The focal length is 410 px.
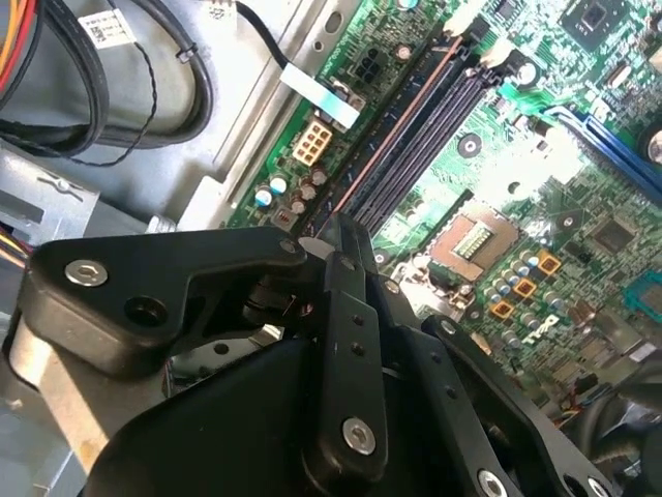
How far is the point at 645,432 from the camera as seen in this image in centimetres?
19.5

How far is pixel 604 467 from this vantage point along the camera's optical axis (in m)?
0.203

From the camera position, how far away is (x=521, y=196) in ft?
0.701

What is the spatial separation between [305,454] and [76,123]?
0.200 m

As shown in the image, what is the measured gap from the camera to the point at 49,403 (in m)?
0.067

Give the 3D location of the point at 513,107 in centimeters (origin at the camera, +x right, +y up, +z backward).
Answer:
(8.7, 6.6, -19.2)

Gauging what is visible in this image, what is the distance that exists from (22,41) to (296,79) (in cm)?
9.4

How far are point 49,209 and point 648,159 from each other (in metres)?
0.274

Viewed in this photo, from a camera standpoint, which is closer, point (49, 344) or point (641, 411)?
point (49, 344)

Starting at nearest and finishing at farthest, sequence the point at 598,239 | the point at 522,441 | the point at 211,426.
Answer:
1. the point at 211,426
2. the point at 522,441
3. the point at 598,239

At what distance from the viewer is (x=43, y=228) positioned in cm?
16.4

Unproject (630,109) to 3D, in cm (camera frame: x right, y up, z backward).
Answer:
(14.4, 6.7, -19.5)

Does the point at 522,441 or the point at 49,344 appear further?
the point at 522,441

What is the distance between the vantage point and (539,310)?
251mm

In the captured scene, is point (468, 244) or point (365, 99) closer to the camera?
point (365, 99)

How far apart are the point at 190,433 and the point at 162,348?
15 mm

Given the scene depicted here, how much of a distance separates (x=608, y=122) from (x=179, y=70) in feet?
0.683

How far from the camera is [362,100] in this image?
18.0cm

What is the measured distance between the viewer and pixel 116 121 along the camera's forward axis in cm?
19.7

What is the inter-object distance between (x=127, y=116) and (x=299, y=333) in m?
0.155

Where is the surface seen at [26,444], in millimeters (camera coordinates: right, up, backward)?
(-81, -52, -108)

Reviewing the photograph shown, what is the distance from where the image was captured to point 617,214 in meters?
0.222

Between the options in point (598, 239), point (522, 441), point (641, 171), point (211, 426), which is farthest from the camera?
point (598, 239)
